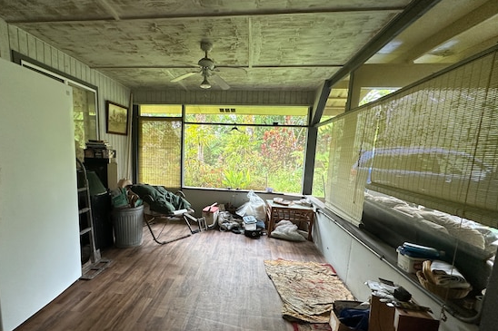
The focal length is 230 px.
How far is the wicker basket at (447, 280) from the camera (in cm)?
135.8
